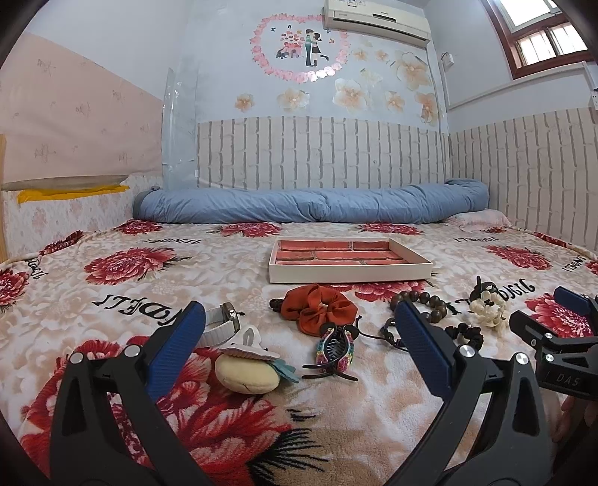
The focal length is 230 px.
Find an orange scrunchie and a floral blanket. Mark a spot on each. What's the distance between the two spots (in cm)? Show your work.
Orange scrunchie: at (312, 304), depth ≈ 27.1 cm
Floral blanket: at (107, 314), depth ≈ 24.9 cm
Difference across the image ≈ 31.3 cm
Depth difference = 27.1 - 24.9 = 2.2 cm
Straight-line distance = √(difference across the image² + depth difference²) = √(31.3² + 2.2²) = 31.4 cm
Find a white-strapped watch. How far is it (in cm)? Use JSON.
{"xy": [223, 314], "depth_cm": 26.6}
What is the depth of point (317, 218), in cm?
105.3
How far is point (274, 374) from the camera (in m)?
0.167
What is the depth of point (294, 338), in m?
0.258
